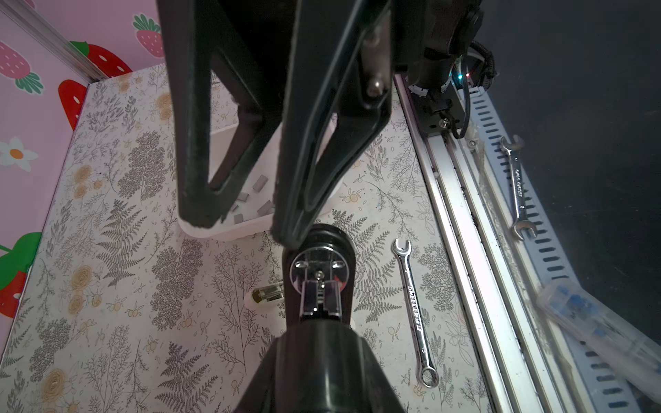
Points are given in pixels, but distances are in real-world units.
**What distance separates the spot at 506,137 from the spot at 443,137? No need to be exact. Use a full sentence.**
The distance of the spot at 506,137 from the spot at 443,137 is about 3 in.

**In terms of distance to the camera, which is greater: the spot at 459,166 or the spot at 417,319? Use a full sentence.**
Comparing the spot at 459,166 with the spot at 417,319, the object at greater depth is the spot at 459,166.

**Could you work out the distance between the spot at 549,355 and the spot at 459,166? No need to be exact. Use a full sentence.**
The distance separating the spot at 549,355 and the spot at 459,166 is roughly 9 in.

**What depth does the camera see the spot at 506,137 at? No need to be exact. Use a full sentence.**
The distance from the camera to the spot at 506,137 is 14 in.

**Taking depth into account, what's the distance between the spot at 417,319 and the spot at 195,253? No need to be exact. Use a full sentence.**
The direct distance between the spot at 417,319 and the spot at 195,253 works out to 14 in.

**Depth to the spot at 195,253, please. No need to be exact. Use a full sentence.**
The spot at 195,253 lies at roughly 15 in from the camera.

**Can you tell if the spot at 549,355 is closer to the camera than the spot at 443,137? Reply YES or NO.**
YES

